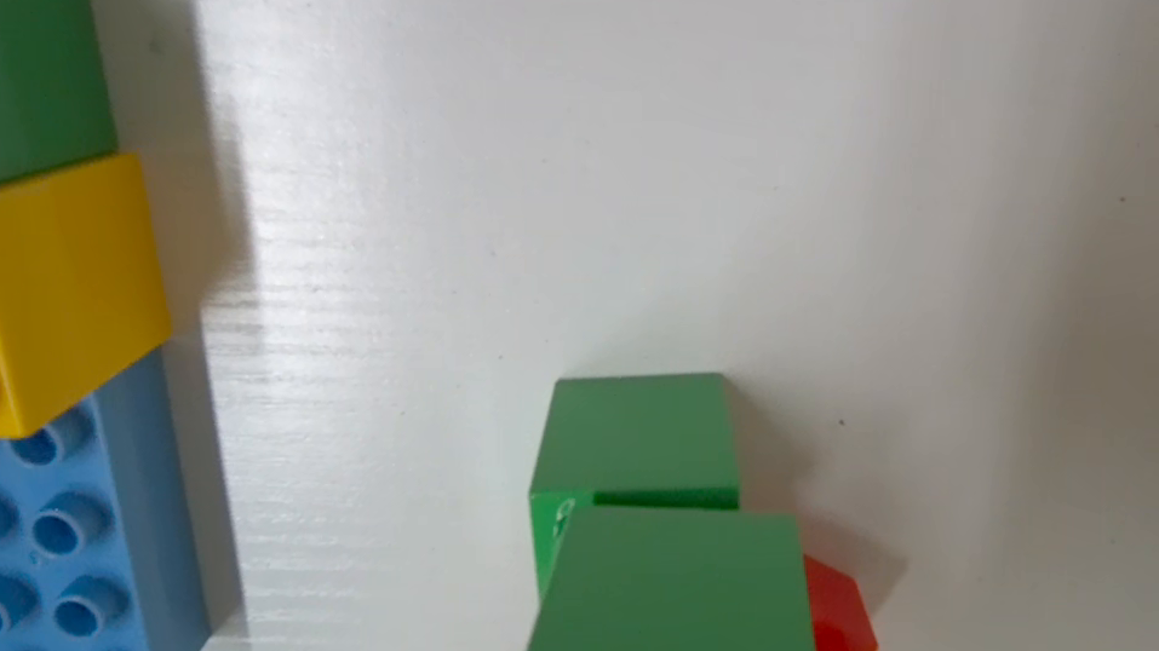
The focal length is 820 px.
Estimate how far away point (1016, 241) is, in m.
0.148
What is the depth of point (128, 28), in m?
0.130
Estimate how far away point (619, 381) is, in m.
0.153
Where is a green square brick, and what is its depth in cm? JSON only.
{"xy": [636, 435], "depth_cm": 13.7}
